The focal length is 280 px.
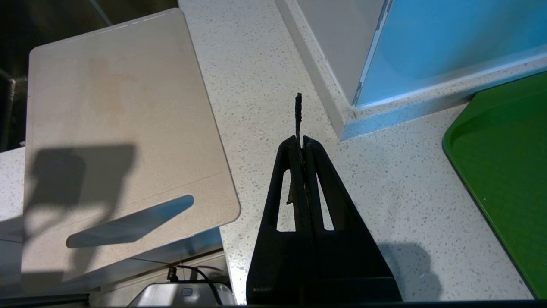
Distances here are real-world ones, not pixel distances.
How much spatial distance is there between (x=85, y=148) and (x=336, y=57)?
35.5 cm

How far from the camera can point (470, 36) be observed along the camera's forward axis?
0.271m

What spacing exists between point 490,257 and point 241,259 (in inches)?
10.83

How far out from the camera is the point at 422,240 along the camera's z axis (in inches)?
12.16

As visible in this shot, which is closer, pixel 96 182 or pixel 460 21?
pixel 460 21

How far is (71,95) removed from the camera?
0.417 meters

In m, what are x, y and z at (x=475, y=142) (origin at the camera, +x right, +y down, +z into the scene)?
(0.260, -0.015, 0.351)

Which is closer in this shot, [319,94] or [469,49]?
[469,49]

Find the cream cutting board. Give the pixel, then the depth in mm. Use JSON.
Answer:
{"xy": [118, 127], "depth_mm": 390}

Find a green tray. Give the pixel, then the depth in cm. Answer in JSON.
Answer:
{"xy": [506, 162], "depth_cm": 33.7}

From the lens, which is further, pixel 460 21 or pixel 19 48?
pixel 19 48

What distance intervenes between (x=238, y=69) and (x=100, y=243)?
29.9cm

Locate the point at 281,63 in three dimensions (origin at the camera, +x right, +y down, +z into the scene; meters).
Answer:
(0.012, -0.139, 0.425)

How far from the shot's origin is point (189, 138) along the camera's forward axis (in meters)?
0.378

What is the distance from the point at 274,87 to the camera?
1.333 ft

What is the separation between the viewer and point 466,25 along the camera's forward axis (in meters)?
0.255

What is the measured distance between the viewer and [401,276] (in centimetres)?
29.6

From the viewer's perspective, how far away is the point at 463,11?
23.8 cm

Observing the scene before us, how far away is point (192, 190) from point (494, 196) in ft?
1.194
